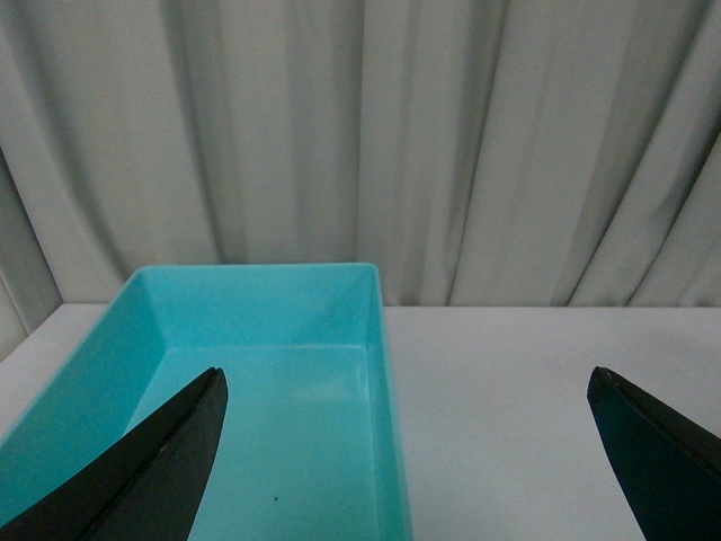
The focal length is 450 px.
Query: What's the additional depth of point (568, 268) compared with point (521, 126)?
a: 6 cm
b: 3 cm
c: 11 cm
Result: c
